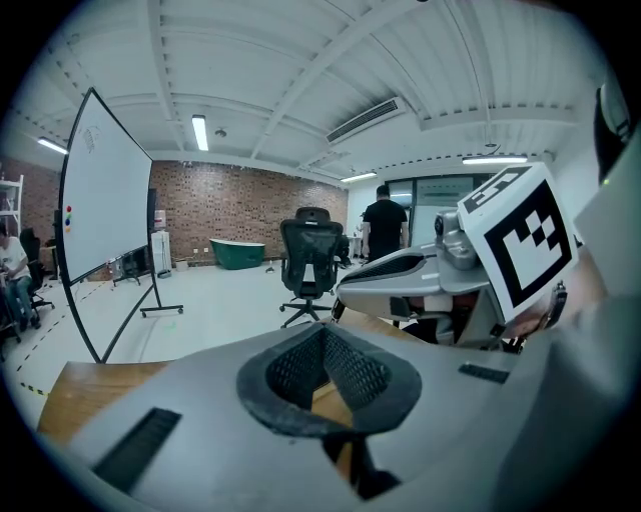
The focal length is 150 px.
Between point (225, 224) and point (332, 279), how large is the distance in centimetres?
330.1

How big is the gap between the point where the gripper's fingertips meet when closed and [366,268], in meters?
0.077

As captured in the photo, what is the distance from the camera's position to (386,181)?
15.209 ft

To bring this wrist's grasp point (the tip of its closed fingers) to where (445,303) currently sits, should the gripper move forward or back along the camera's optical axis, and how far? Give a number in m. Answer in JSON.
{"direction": "back", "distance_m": 0.022}

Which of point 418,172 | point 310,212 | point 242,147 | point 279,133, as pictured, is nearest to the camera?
point 310,212

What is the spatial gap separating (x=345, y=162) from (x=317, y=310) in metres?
4.108

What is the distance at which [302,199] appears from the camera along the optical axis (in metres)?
4.563

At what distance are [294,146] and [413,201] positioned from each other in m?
3.641

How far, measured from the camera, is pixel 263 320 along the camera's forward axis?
1602 millimetres

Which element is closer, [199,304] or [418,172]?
[199,304]

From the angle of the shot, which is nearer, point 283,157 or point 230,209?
point 230,209

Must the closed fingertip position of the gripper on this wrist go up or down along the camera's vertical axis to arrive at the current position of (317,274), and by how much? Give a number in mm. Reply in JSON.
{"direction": "down", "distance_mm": 147}

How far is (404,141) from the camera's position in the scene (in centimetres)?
254.1

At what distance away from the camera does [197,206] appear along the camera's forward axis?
2.880 meters

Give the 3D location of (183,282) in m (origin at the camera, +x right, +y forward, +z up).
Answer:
(-2.530, 2.186, -0.559)

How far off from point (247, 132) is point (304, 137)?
122.4cm

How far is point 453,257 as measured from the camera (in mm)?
92

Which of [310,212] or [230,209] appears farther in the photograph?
[230,209]

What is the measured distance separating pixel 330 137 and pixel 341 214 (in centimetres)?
342.1

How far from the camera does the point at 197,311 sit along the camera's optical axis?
1527 millimetres

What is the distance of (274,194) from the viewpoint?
400.8cm

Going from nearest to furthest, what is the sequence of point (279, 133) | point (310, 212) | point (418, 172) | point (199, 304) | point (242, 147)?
point (310, 212), point (199, 304), point (279, 133), point (242, 147), point (418, 172)

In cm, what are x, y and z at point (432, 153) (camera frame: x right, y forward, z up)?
(263.8, 274.2, 236.3)

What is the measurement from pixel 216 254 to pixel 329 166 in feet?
13.266

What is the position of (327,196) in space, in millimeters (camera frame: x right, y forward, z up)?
(193, 5106, 1958)

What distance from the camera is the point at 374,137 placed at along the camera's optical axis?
2.203 m

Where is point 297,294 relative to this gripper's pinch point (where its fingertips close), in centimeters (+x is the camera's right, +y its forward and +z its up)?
(-21.8, 120.5, -32.6)
